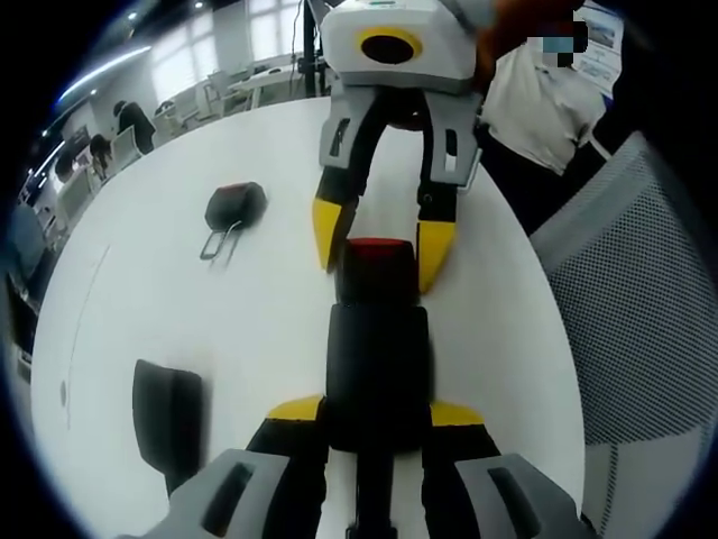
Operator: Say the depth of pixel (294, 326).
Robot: 14 centimetres
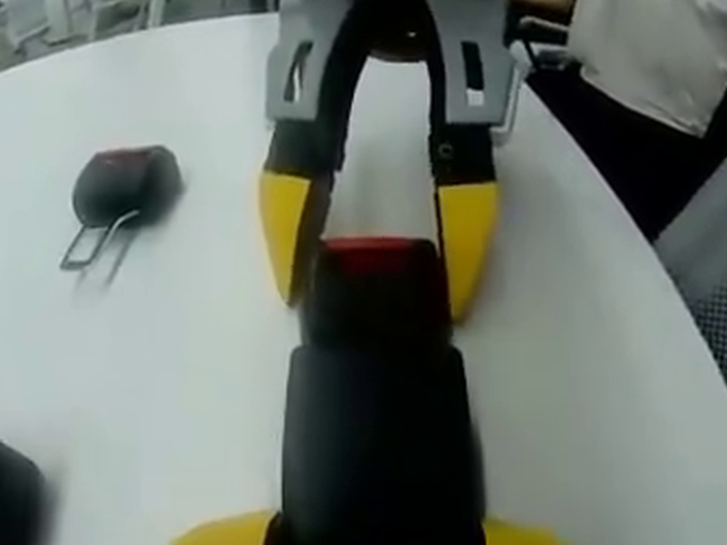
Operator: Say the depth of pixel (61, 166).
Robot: 26 centimetres
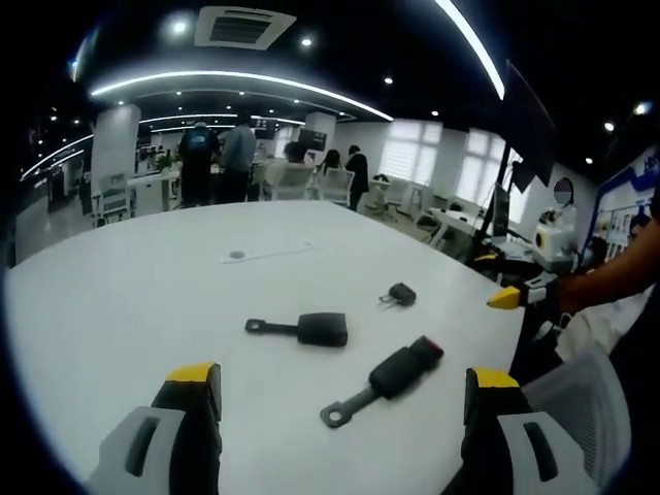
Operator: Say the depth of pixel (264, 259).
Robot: 52 centimetres
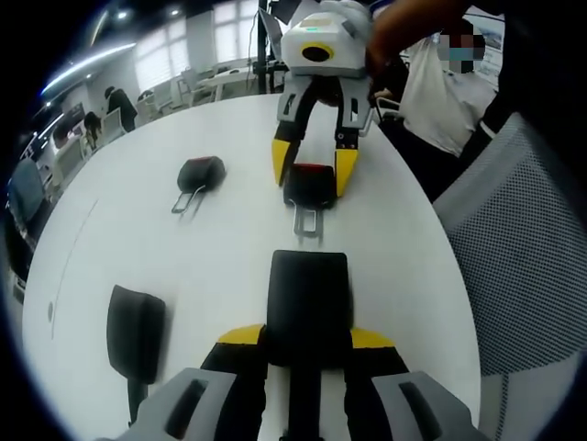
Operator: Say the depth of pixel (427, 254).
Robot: 16 centimetres
